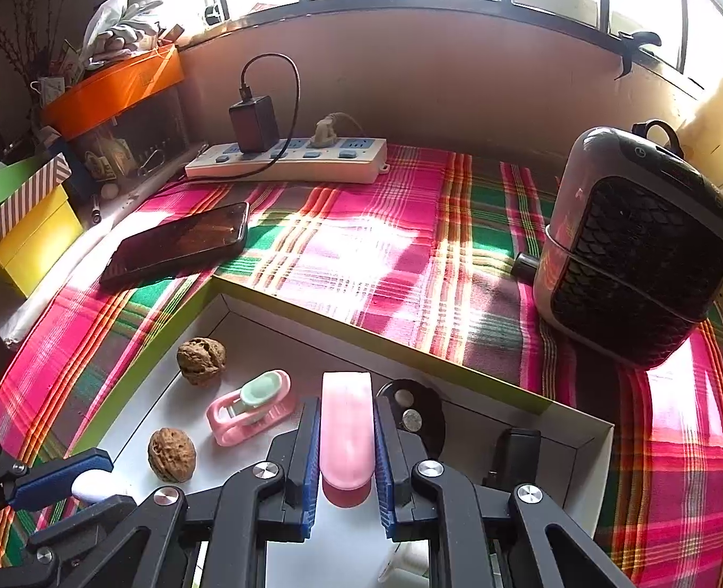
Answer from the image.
The camera is separated from the surface at (172,397) by 170 millimeters.
Looking at the surface at (280,209) and the surface at (86,374), the camera sits closer to the surface at (86,374).
Of the surface at (417,520) and the surface at (364,76), the camera is closer to the surface at (417,520).
The depth of the surface at (481,362) is 179 millimeters.
Measured from the camera, the surface at (150,427) is 155 millimeters away.
As the crow flies, the surface at (86,374) to the surface at (481,362) is 291 millimeters.
